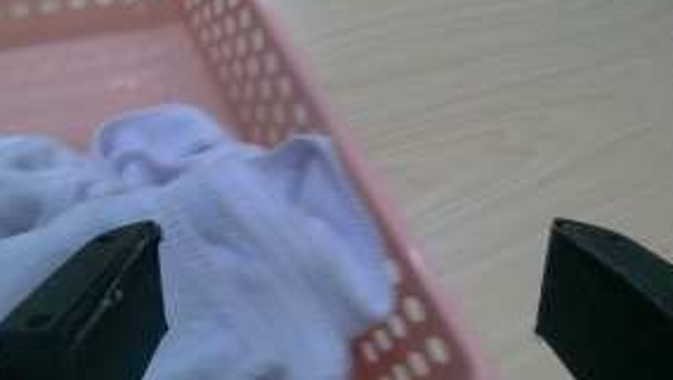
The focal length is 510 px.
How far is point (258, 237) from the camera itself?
0.579 ft

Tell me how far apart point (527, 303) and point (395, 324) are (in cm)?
11.4

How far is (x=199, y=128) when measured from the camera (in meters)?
0.233

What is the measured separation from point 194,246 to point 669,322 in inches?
5.37

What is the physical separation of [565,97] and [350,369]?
258mm

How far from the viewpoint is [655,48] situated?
43.3 centimetres

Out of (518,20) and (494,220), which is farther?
(518,20)

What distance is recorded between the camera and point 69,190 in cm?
18.7

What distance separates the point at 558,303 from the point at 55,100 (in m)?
0.272

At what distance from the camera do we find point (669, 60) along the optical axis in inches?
16.84

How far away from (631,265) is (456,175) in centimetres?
23.0

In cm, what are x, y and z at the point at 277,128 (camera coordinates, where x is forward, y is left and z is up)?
(23.9, 2.8, 2.8)

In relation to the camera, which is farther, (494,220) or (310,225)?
(494,220)

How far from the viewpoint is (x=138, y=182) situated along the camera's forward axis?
0.213m

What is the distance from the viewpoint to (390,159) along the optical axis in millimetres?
303

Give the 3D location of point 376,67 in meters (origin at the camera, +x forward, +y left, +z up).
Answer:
(0.345, -0.026, 0.080)

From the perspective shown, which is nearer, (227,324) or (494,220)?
(227,324)

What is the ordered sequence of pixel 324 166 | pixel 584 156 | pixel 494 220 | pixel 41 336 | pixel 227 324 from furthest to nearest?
pixel 584 156
pixel 494 220
pixel 324 166
pixel 227 324
pixel 41 336

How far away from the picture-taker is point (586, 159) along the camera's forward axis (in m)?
0.341

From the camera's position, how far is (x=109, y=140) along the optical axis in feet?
0.726

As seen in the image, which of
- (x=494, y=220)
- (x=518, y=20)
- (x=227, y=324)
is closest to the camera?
(x=227, y=324)

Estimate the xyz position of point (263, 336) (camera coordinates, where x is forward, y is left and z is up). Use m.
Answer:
(0.165, 0.024, -0.048)
